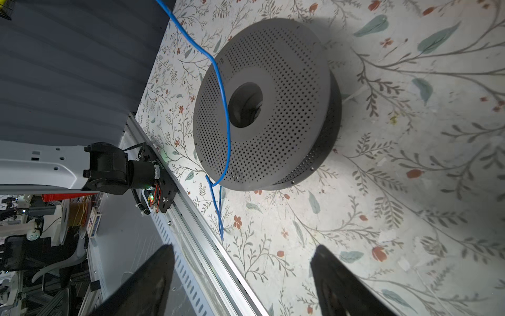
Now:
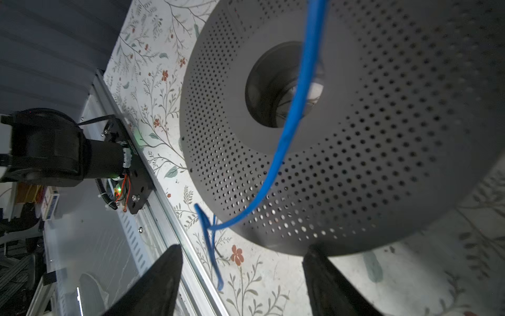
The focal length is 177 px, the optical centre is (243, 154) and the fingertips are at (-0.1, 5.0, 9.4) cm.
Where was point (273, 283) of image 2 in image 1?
[261, 233]
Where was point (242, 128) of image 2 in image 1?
[230, 132]
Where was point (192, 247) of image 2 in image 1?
[207, 225]
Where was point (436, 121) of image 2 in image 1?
[309, 111]
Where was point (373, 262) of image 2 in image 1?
[314, 201]
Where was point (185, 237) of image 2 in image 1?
[202, 220]
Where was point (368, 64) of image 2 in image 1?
[278, 90]
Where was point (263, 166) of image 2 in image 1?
[243, 149]
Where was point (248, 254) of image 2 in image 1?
[245, 219]
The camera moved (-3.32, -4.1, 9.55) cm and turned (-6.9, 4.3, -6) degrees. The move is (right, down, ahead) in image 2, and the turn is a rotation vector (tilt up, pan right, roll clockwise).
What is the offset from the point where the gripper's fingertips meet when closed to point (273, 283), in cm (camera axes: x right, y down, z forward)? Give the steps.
Same point in image 1: (261, 233)
Lens distortion: small
Corrected for the turn = (261, 233) rotated by (6.9, -4.3, 6) degrees = (240, 209)
Disparity in y = 209 − 283 = -74 px
Pixels from centre = 209 − 154 = 55 px
Depth = (focal length × move down − pixels from centre × move ahead) / disparity = (177 × (-4.1) − 55 × 9.55) / (-74) = (-725.7 − 525.25) / (-74) = -1250.95 / (-74) = 16.9 cm
Right of the camera ≈ 2.8 cm
Down from the camera ≈ 11.6 cm
From the fingertips = (right, down, depth) − fingertips = (2.8, 11.6, 16.9) − (-0.1, 5.0, 9.4) = (2.9, 6.6, 7.5) cm
Would the fingertips close on that exact spot? no
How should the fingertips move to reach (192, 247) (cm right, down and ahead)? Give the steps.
Same point in image 1: (207, 225)
Lens distortion: small
Corrected for the turn = (207, 225) rotated by (6.9, -4.3, 6) degrees = (189, 198)
Disparity in y = 198 − 247 = -49 px
Pixels from centre = 198 − 154 = 44 px
Depth = (focal length × move down − pixels from centre × move ahead) / disparity = (177 × (-4.1) − 44 × 9.55) / (-49) = (-725.7 − 420.2) / (-49) = -1145.9 / (-49) = 23.4 cm
Right of the camera ≈ -6.8 cm
Down from the camera ≈ 11.5 cm
From the fingertips = (right, down, depth) − fingertips = (-6.8, 11.5, 23.4) − (-0.1, 5.0, 9.4) = (-6.7, 6.5, 14.0) cm
Would the fingertips close on that exact spot? no
